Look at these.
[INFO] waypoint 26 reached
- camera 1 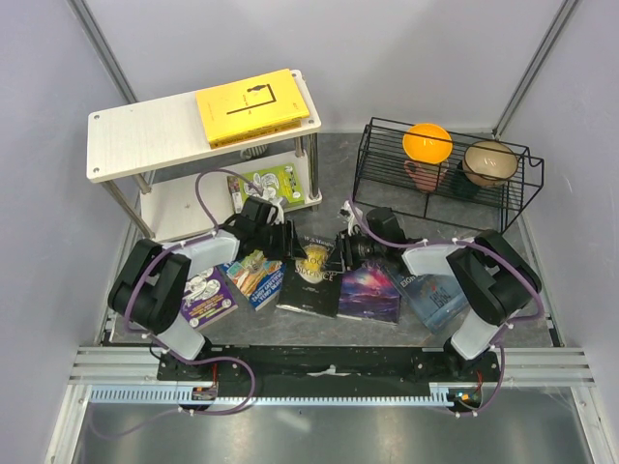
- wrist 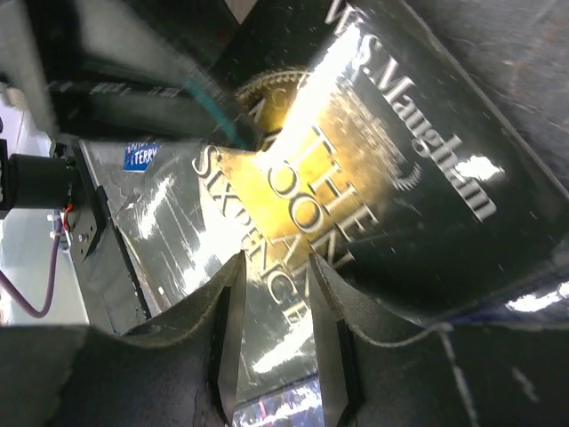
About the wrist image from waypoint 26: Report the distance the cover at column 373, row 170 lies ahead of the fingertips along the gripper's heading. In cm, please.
around 1.6 centimeters
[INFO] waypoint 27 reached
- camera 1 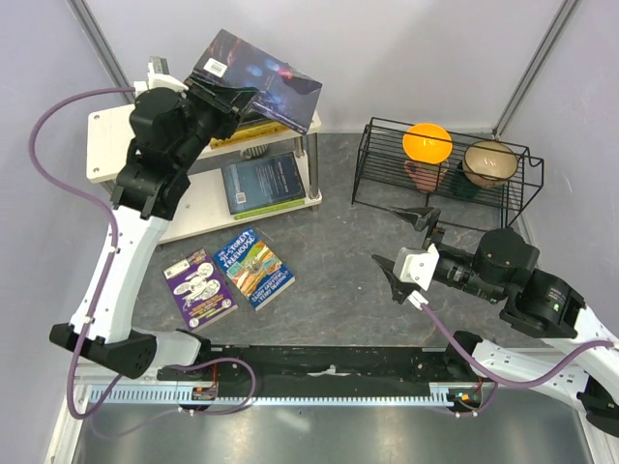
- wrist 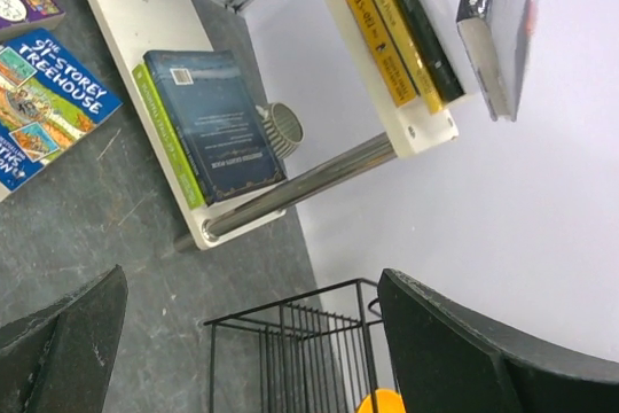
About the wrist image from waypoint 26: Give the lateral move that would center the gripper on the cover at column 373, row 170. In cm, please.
3.6 centimeters to the right
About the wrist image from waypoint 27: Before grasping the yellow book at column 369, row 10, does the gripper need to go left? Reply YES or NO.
NO
